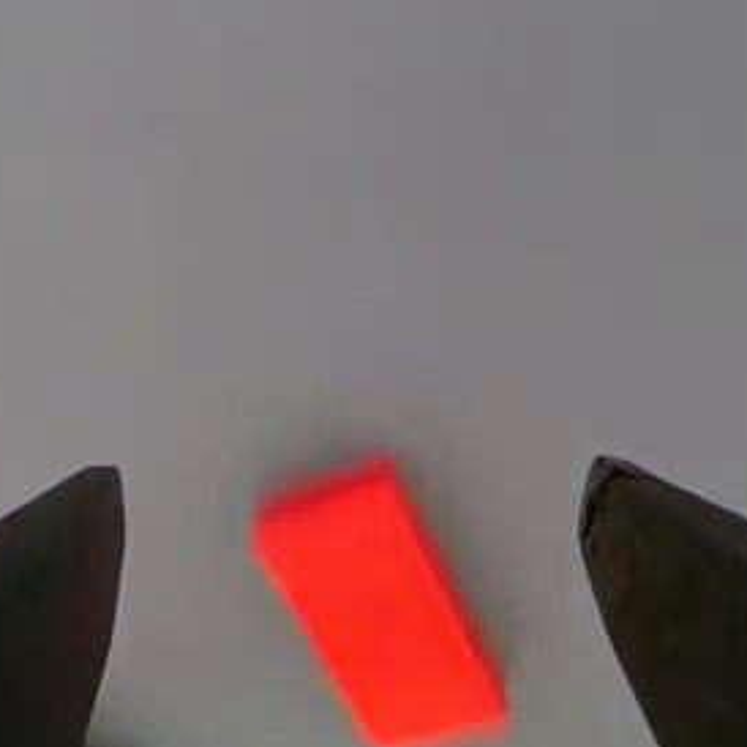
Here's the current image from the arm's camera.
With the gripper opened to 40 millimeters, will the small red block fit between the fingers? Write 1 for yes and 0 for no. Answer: 1
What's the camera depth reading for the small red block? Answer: Maybe 165 millimeters.
